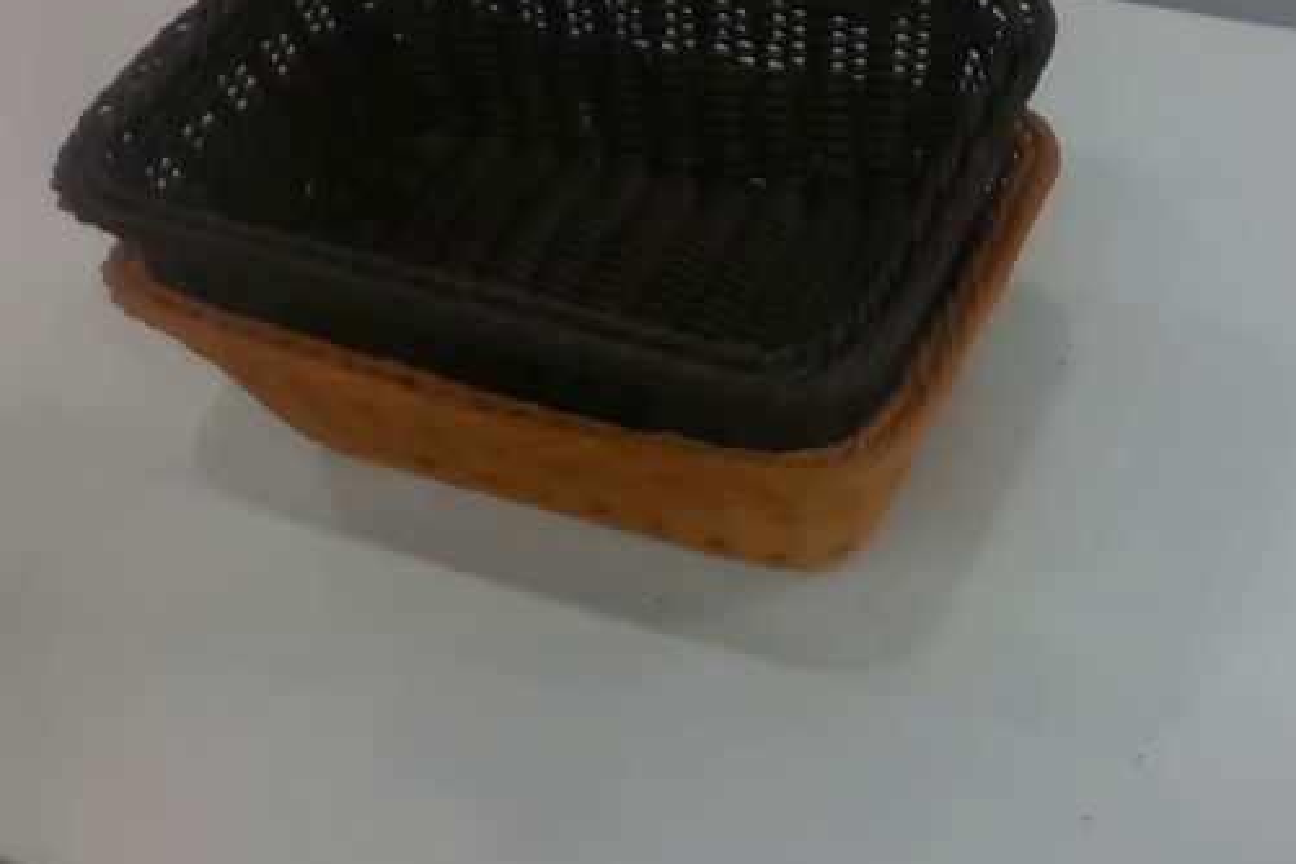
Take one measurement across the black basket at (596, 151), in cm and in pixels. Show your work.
True size ≈ 29.4 cm
Edges: (120, 77), (971, 223)
Size in the image = √((971 − 120)² + (223 − 77)²) = 863 px
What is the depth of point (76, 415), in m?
0.62
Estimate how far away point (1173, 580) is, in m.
0.53
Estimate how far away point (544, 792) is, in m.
0.49
